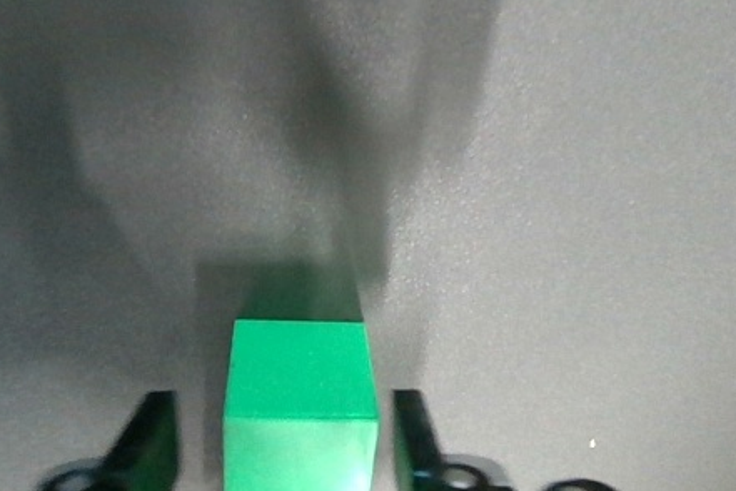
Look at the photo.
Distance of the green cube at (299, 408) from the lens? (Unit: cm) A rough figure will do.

about 13 cm

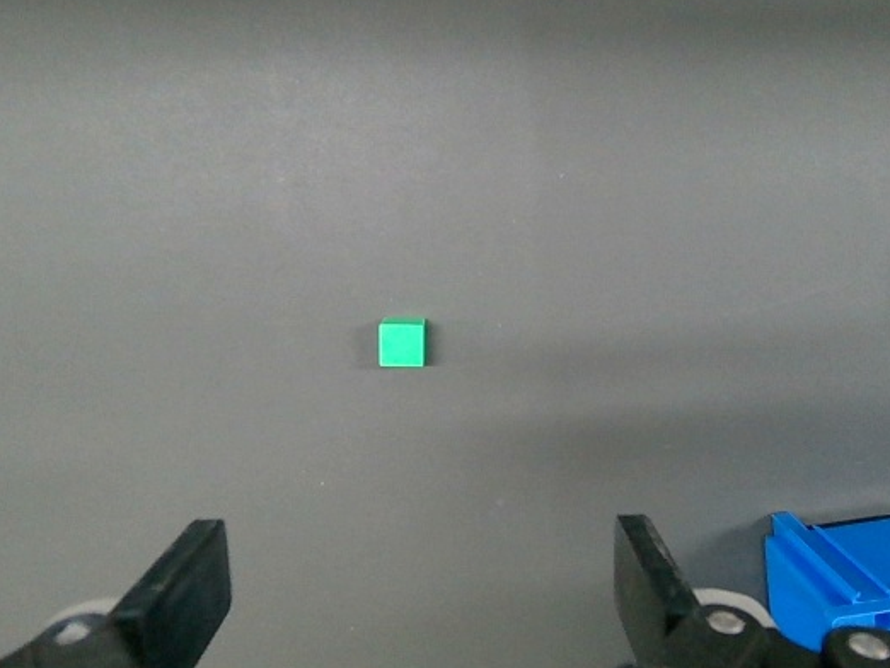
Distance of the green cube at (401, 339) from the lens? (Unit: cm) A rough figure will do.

about 55 cm

